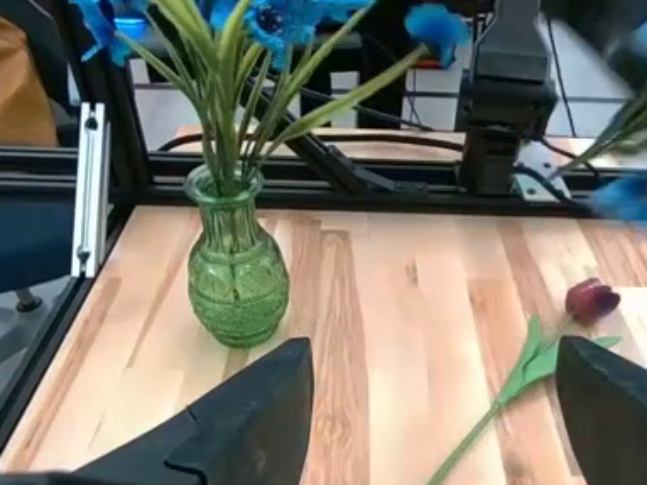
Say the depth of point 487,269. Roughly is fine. ~49 cm.
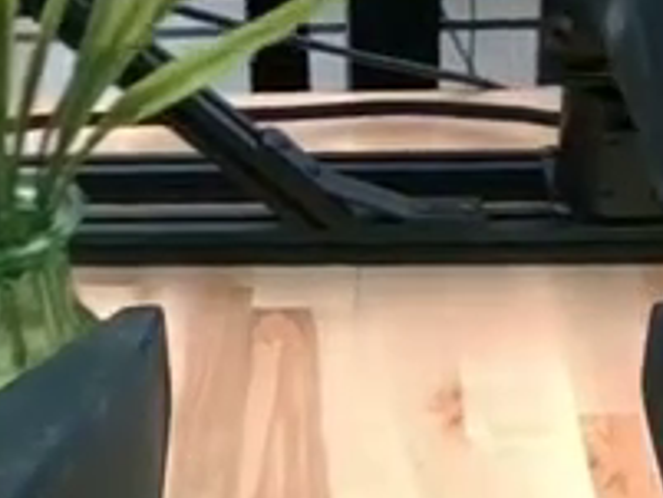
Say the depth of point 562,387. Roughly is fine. ~44 cm.
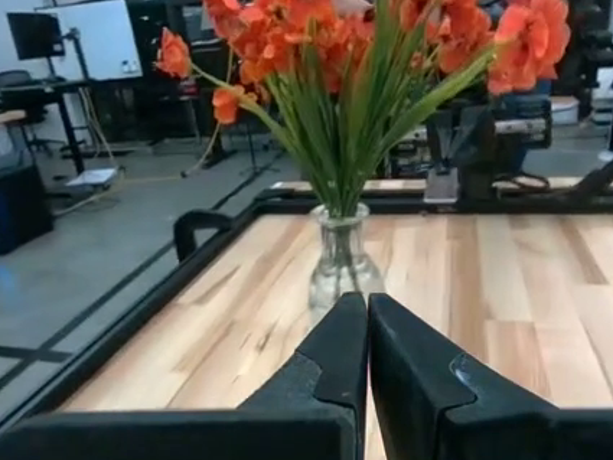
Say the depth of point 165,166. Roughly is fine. ~486 cm.
